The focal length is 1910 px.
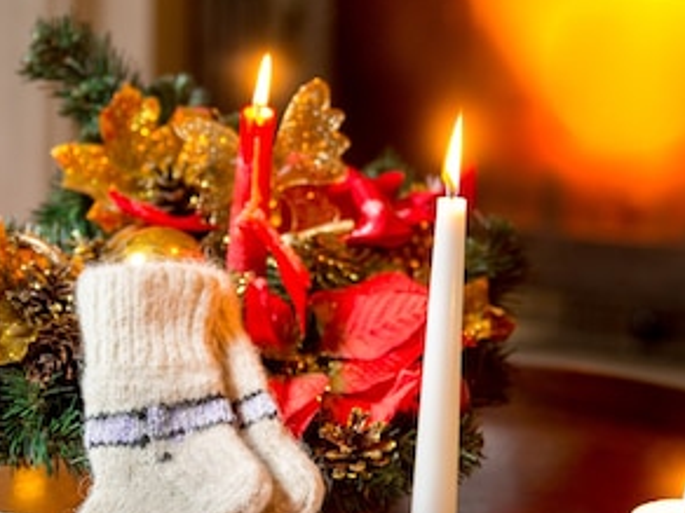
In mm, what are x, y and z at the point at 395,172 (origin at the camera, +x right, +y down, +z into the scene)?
(33, -53, 1209)

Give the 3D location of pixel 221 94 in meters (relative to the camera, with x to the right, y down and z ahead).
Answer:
(-0.16, -0.22, 2.61)

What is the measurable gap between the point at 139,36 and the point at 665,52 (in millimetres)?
684

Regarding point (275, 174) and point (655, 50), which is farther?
point (655, 50)

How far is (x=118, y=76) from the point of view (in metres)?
1.25

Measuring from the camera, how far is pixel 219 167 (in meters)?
1.12

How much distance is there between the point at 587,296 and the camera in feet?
8.33

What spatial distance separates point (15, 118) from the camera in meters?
2.42

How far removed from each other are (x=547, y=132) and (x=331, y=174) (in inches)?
58.3

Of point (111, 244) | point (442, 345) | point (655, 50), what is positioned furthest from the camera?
point (655, 50)

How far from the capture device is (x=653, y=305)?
2.52 meters

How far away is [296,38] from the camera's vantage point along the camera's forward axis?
2581 mm

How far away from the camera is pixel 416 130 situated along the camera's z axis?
2.62 metres

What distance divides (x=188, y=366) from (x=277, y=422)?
0.05 metres

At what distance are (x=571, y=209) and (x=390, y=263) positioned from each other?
4.87ft

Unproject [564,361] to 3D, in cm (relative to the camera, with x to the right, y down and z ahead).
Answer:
(30, 14, 254)

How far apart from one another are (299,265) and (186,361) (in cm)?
12

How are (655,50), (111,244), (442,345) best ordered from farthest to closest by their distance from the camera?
(655,50) > (111,244) > (442,345)

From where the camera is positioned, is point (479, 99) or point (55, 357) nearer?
point (55, 357)

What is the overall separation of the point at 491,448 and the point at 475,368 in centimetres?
19

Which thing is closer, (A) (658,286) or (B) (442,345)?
(B) (442,345)

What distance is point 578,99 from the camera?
2550 mm

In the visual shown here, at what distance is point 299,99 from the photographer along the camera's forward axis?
1.13 m
